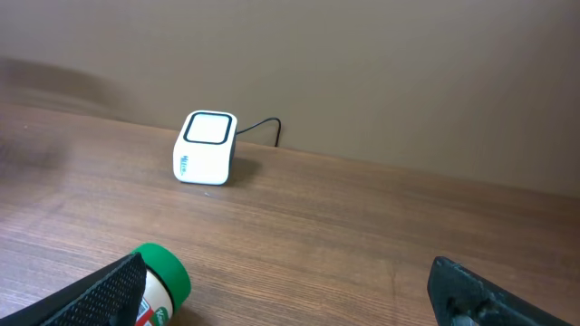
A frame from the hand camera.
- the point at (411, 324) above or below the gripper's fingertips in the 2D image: below
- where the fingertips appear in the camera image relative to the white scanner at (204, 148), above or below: below
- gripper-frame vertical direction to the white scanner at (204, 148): down
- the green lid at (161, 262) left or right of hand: left
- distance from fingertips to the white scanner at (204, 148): 40 centimetres
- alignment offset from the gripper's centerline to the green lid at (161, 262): 11 centimetres left / 11 centimetres down
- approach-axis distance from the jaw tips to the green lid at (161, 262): 12 centimetres
